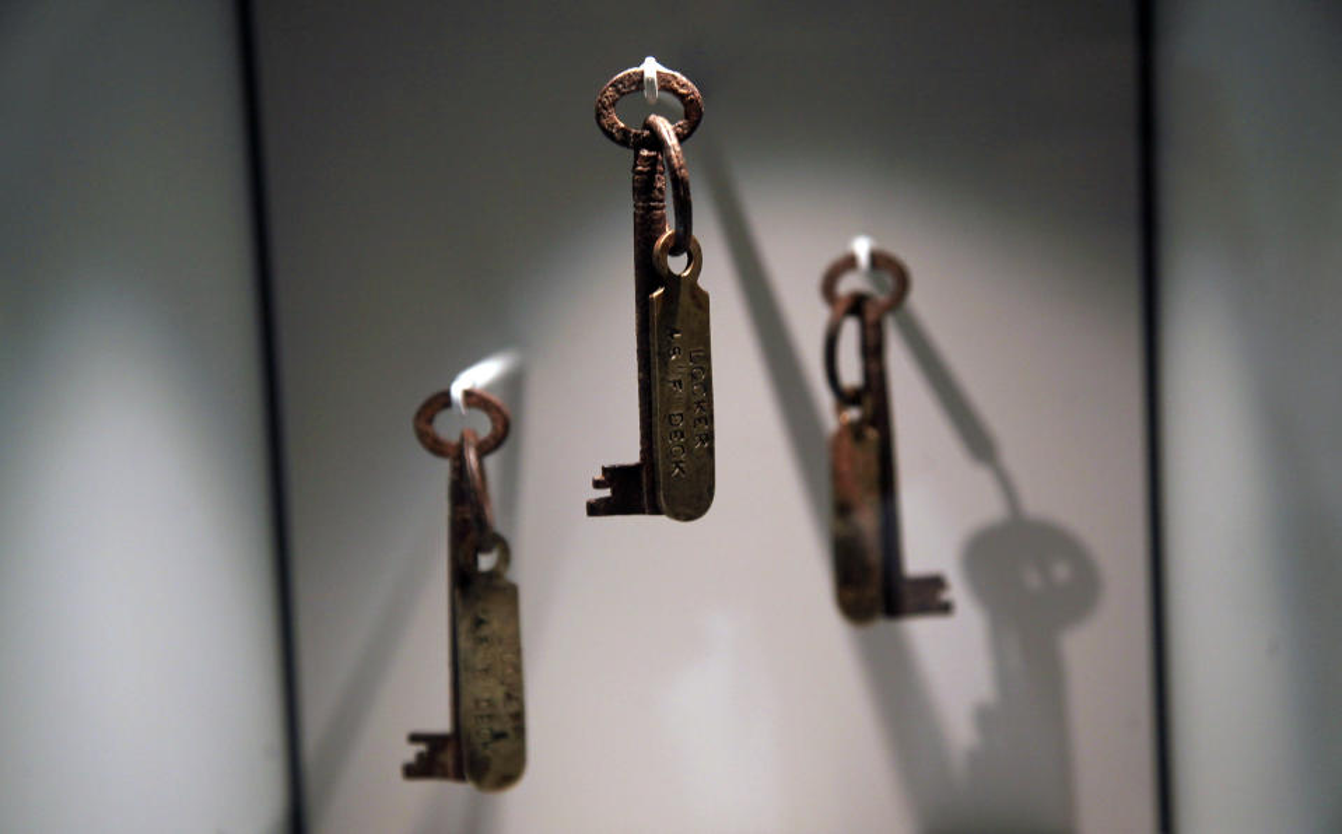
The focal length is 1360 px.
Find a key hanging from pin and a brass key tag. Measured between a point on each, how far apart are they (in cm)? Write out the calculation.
Key hanging from pin: at (664, 314), depth ≈ 25.4 cm
Brass key tag: at (682, 388), depth ≈ 25.6 cm
Gap in the image plane ≈ 1.4 cm
Depth gap = 25.6 - 25.4 = 0.2 cm
Distance = √(gap in the image plane² + depth gap²) = √(1.4² + 0.2²) = 1.4 cm
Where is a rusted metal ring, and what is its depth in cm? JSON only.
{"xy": [675, 179], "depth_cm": 25.0}
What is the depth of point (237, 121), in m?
0.32
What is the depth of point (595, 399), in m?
0.32
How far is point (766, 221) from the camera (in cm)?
33.7
